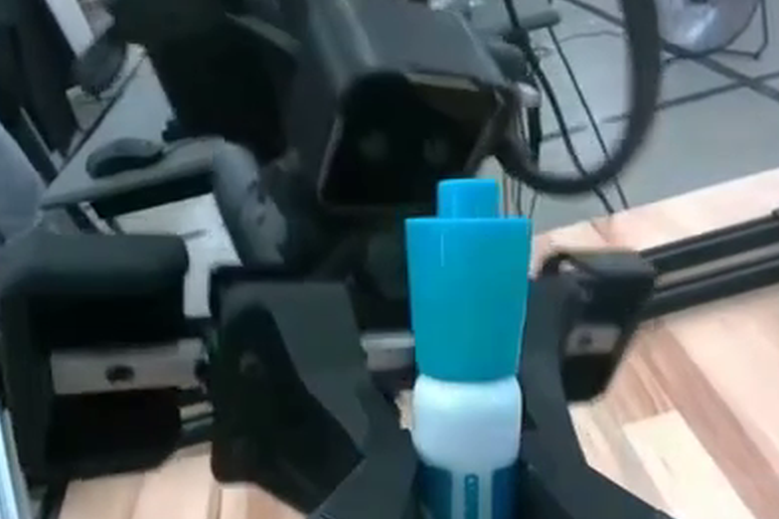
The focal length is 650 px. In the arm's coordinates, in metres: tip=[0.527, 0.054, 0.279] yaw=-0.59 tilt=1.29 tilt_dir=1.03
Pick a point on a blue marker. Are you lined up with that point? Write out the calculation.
Blue marker: at (467, 245)
Going straight down, the gripper lands at: (463, 451)
Gap right in the image ~ 0.005 m
Gap up in the image ~ 0.001 m
Image right, in the arm's axes = (cos(yaw), sin(yaw)) = (cos(-0.59), sin(-0.59)) = (0.831, -0.556)
Image up, in the arm's axes = (-sin(yaw), cos(yaw)) = (0.556, 0.831)
Move = gap right * image right + gap up * image up = 0.005 * (0.831, -0.556) + 0.001 * (0.556, 0.831) = (0.005, -0.002) m
Target = tip + move = (0.527, 0.054) + (0.005, -0.002) = (0.532, 0.052) m
Distance to move = sqrt(0.005**2 + (-0.002)**2) = 0.005 m
Lined up (within 0.02 m)? 0.005 < 0.02, so yes
